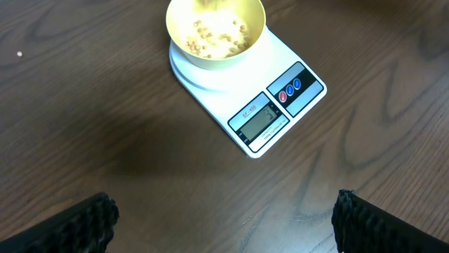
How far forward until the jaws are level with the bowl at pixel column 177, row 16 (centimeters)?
Roughly 25 cm.

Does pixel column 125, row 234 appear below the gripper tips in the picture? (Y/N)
Y.

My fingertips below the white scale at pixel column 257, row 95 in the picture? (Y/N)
Y.

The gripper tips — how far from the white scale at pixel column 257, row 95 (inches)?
Roughly 9 in.

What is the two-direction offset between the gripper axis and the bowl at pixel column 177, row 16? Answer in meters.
0.06 m to the left, 0.07 m up.

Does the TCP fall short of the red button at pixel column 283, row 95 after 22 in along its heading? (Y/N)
N.

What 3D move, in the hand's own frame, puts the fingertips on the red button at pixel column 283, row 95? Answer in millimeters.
78 mm to the right, 27 mm down, 230 mm forward.

